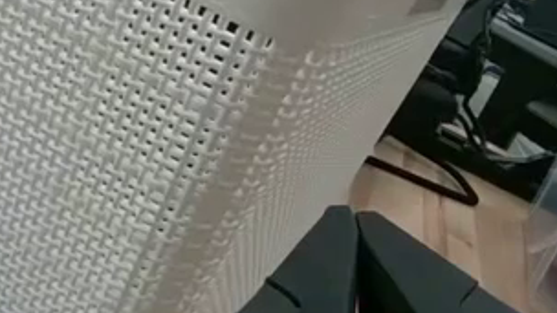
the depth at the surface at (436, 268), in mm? It's roughly 79 millimeters from the lens.
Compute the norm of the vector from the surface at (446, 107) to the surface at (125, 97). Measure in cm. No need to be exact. That's roughly 49 centimeters.
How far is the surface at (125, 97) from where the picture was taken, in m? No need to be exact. Estimated at 0.16 meters.
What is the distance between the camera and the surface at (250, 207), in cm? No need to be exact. Roughly 17 centimeters.
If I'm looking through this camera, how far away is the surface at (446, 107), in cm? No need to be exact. 59 centimeters or so.
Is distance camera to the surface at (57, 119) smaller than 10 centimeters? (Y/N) N
